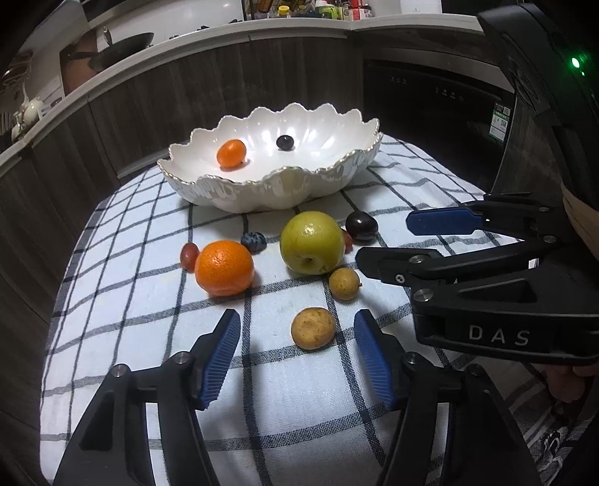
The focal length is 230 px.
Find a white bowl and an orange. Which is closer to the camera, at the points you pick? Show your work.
White bowl: at (336, 145), depth ≈ 30.9 cm
Orange: at (223, 268), depth ≈ 14.7 cm
Depths: 14.7 < 30.9
Closer to the camera: orange
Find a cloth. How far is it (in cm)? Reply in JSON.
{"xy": [292, 415], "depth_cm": 10.6}
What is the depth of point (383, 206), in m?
0.227
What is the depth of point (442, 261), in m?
0.075
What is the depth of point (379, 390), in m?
0.072
